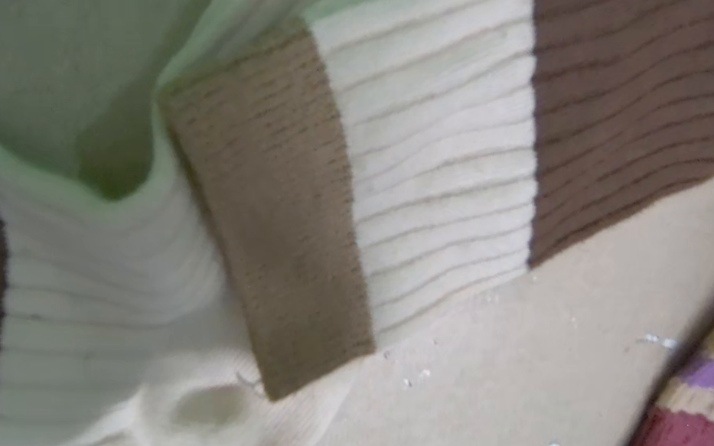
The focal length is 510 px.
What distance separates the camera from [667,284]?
6.16 inches

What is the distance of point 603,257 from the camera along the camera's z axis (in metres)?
0.144

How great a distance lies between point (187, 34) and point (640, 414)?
0.572ft

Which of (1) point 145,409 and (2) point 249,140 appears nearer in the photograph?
(2) point 249,140

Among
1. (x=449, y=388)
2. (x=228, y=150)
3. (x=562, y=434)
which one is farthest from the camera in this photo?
(x=562, y=434)

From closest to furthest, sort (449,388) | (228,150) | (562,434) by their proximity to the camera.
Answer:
1. (228,150)
2. (449,388)
3. (562,434)

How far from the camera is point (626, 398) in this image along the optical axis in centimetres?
16.9

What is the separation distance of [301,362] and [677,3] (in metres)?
0.109

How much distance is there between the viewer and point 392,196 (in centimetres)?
10.7

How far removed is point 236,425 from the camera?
0.123 meters

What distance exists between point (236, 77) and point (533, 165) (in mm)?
66

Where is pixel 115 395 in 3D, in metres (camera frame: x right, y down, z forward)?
(-0.051, 0.034, 0.110)

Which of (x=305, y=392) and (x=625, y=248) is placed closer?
(x=305, y=392)

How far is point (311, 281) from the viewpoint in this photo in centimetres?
10.8

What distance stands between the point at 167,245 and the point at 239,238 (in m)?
0.014

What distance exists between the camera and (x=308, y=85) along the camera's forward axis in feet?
0.299

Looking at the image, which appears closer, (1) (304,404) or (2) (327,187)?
(2) (327,187)

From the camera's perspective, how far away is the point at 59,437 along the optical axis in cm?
10.8

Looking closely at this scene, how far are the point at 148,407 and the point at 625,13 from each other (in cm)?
12.8

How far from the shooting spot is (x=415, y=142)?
102 mm

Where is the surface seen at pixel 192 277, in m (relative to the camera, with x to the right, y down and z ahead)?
(-0.034, 0.010, 0.104)

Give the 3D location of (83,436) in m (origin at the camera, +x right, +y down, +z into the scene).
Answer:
(-0.058, 0.042, 0.110)
